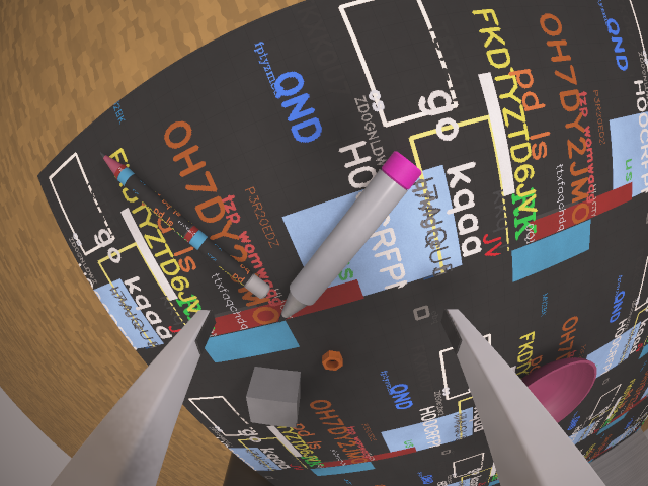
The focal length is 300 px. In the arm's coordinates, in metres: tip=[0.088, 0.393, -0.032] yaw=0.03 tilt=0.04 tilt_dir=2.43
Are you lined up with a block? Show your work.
Block: at (274, 397)
Where the gripper would land: (330, 278)
Gap right in the picture ≈ -0.037 m
Gap up in the picture ≈ -0.090 m
Picture right, in the arm's axes = (cos(yaw), sin(yaw)) = (cos(0.03), sin(0.03)) = (1.000, 0.030)
Picture up, in the arm's axes = (-sin(yaw), cos(yaw)) = (-0.030, 1.000)
Move = gap right * picture right + gap up * picture up = -0.037 * (1.000, 0.030) + (-0.090) * (-0.030, 1.000) = (-0.034, -0.091) m
Goal = tip + move = (0.088, 0.393) + (-0.034, -0.091) = (0.054, 0.302) m
Length of the move = sqrt((-0.034)^2 + (-0.091)^2) = 0.097 m
Lined up (within 0.02 m)? 0.097 >= 0.02, so no
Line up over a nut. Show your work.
Nut: at (332, 363)
Where the gripper would land: (330, 278)
Gap right in the picture ≈ 0.002 m
Gap up in the picture ≈ -0.079 m
Picture right, in the arm's axes = (cos(yaw), sin(yaw)) = (cos(0.03), sin(0.03)) = (1.000, 0.030)
Picture up, in the arm's axes = (-sin(yaw), cos(yaw)) = (-0.030, 1.000)
Move = gap right * picture right + gap up * picture up = 0.002 * (1.000, 0.030) + (-0.079) * (-0.030, 1.000) = (0.004, -0.079) m
Goal = tip + move = (0.088, 0.393) + (0.004, -0.079) = (0.092, 0.314) m
Length of the move = sqrt(0.004^2 + (-0.079)^2) = 0.079 m
Lined up before the move (within 0.02 m)? 0.079 >= 0.02, so no
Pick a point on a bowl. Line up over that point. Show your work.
Bowl: at (562, 385)
Where the gripper would land: (330, 278)
Gap right in the picture ≈ 0.238 m
Gap up in the picture ≈ -0.141 m
Picture right, in the arm's axes = (cos(yaw), sin(yaw)) = (cos(0.03), sin(0.03)) = (1.000, 0.030)
Picture up, in the arm's axes = (-sin(yaw), cos(yaw)) = (-0.030, 1.000)
Move = gap right * picture right + gap up * picture up = 0.238 * (1.000, 0.030) + (-0.141) * (-0.030, 1.000) = (0.242, -0.134) m
Goal = tip + move = (0.088, 0.393) + (0.242, -0.134) = (0.330, 0.259) m
Length of the move = sqrt(0.242^2 + (-0.134)^2) = 0.277 m
Lined up before the move (within 0.02 m)? 0.277 >= 0.02, so no
